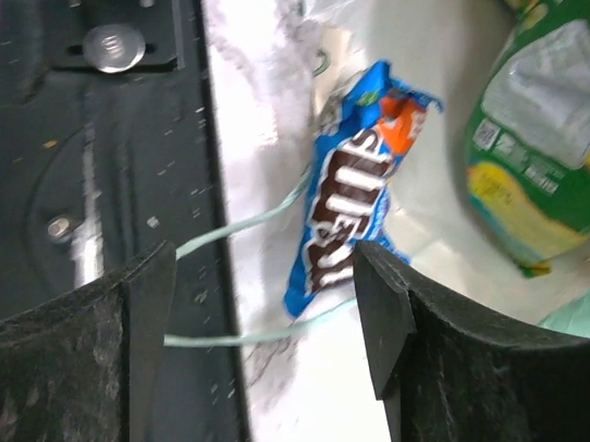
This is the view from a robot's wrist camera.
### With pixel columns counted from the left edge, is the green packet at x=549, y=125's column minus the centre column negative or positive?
positive

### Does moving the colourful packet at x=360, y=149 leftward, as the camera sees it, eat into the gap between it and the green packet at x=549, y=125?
no

